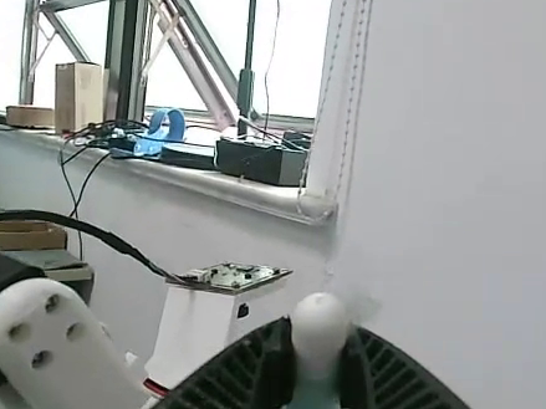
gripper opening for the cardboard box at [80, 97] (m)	0.10
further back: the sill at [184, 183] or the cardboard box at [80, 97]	cardboard box
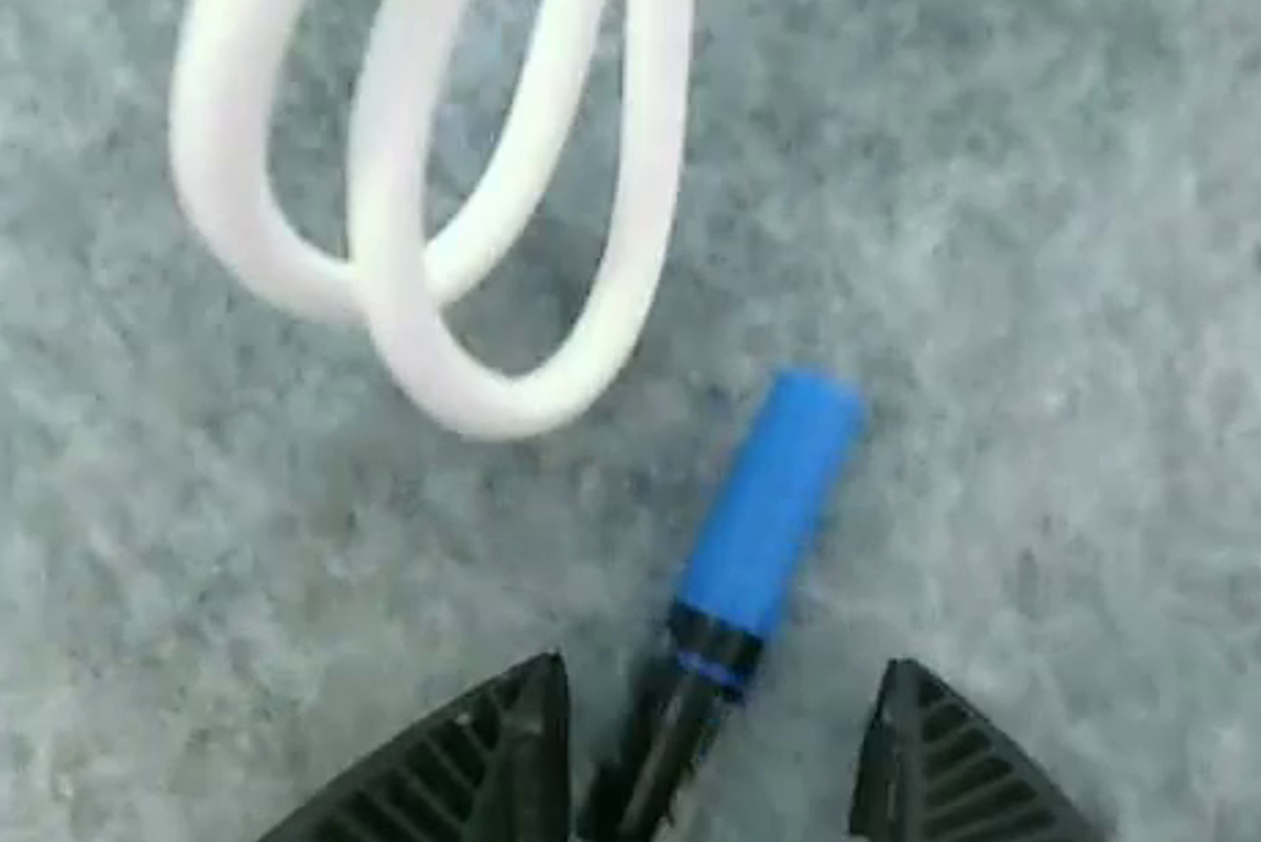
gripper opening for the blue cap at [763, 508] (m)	0.01
